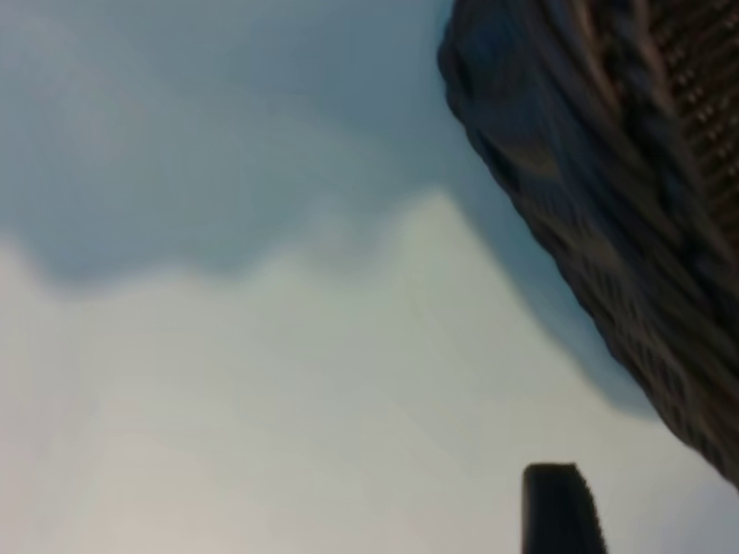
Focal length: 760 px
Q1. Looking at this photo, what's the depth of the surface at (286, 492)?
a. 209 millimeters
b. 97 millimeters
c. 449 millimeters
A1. a.

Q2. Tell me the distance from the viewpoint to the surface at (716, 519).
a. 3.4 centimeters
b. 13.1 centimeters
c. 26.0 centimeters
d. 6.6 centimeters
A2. c.

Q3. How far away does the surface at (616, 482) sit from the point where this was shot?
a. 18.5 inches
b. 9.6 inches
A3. b.

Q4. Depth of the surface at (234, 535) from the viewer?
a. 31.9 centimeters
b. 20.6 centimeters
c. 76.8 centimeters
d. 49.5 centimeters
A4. b.

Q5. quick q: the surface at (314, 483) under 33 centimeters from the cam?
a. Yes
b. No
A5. a.

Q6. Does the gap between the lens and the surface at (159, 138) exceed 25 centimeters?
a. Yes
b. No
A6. b.

